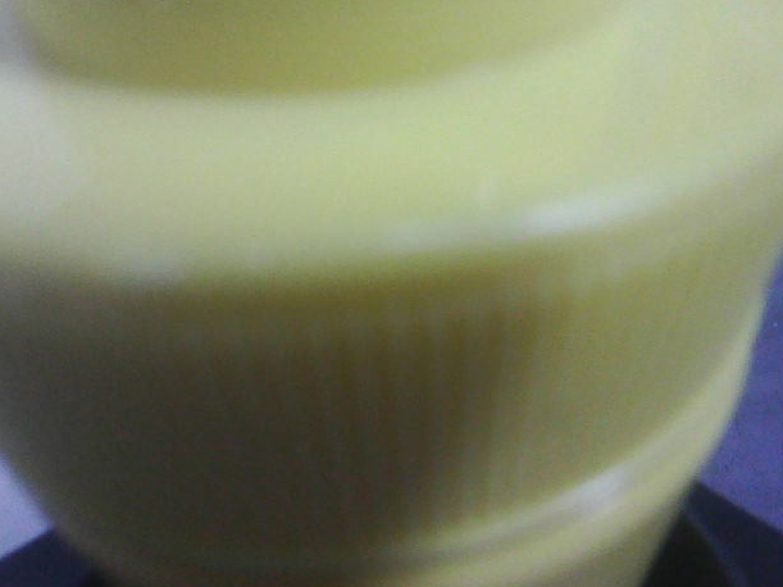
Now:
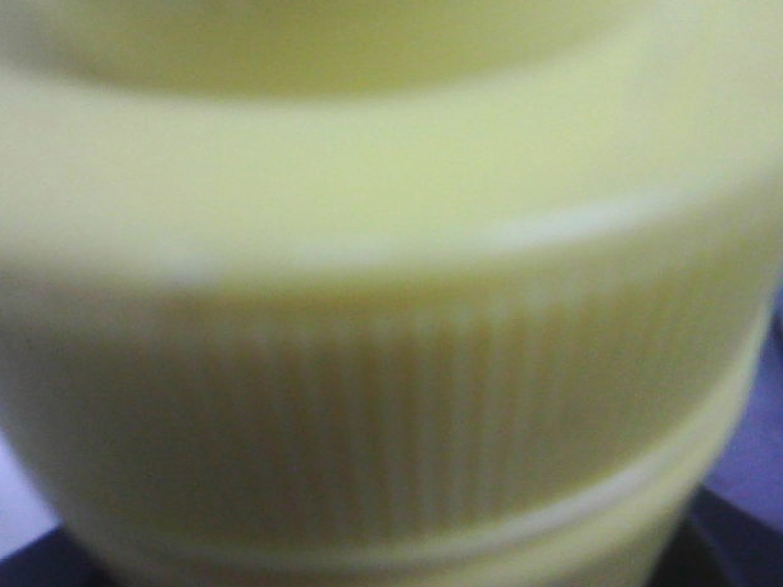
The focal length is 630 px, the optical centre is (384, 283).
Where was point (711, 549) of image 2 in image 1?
on the gripper
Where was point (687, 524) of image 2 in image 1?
on the gripper
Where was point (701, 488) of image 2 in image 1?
on the gripper
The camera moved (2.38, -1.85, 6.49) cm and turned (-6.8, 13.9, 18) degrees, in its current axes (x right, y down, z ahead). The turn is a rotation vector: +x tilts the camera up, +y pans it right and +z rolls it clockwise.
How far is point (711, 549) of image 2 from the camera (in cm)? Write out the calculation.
In image 1: it moves with the camera, so can't triangulate
Depth ≈ 10.0 cm
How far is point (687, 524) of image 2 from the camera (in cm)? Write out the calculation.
In image 1: it moves with the camera, so can't triangulate
Depth ≈ 10.7 cm
